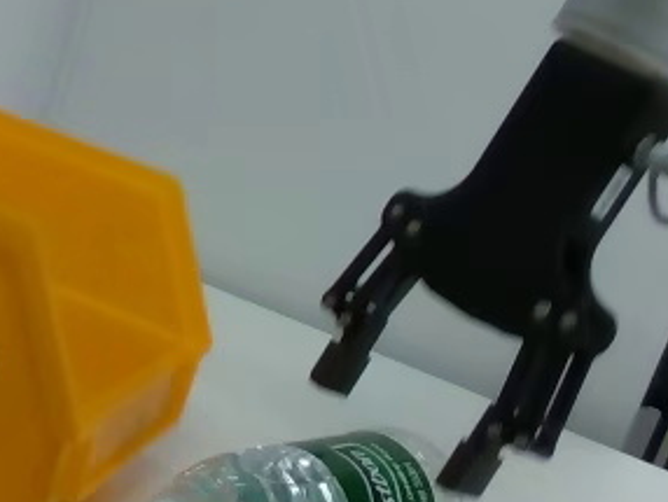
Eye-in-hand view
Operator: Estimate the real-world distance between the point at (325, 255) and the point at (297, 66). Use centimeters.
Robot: 11.9 cm
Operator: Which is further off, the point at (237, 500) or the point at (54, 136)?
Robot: the point at (54, 136)
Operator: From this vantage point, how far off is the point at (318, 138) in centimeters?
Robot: 88.0 cm
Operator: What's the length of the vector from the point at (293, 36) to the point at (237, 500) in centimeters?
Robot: 45.3 cm
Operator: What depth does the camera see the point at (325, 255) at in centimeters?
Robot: 89.2 cm
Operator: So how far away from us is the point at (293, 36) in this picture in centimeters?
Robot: 87.1 cm
